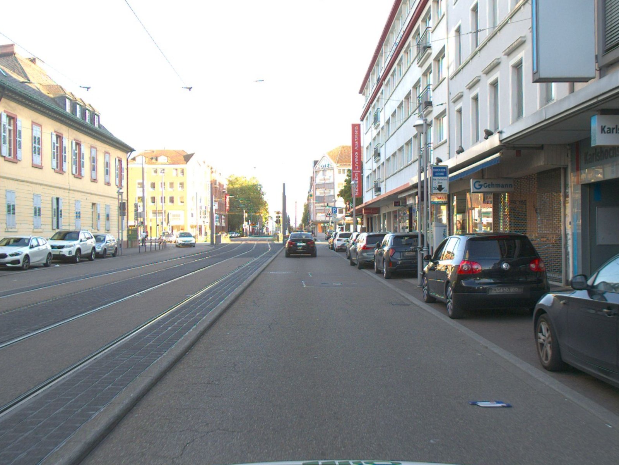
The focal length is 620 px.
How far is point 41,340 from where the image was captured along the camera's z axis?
8.70m

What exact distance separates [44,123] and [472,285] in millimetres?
36122

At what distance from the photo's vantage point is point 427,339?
9.08 metres

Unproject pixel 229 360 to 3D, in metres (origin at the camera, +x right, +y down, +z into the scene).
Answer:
(-0.97, 1.49, 7.68)

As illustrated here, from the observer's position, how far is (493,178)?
19.5 metres

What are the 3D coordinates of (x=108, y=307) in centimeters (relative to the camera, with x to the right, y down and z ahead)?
(-399, 142, 1246)

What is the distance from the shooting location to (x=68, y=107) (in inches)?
1859

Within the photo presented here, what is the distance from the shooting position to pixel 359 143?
220 ft

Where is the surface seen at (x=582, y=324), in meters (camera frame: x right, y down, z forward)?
(2.70, 0.87, 6.13)

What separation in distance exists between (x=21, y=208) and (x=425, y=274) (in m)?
29.8

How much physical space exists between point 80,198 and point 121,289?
1284 inches

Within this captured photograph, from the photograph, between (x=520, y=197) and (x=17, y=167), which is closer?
(x=520, y=197)

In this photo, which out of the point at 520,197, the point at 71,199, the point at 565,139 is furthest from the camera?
the point at 71,199

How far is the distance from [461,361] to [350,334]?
2255 mm

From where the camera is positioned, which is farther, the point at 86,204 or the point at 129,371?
the point at 86,204

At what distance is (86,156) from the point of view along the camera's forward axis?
47724 mm

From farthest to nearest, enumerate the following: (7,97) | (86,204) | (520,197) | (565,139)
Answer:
(86,204), (7,97), (520,197), (565,139)

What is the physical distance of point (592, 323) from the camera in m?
5.94

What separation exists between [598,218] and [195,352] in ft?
35.3

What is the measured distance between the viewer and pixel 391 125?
4652cm

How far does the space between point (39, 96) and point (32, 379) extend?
41138 millimetres

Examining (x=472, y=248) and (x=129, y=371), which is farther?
(x=472, y=248)

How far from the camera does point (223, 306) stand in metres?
12.3
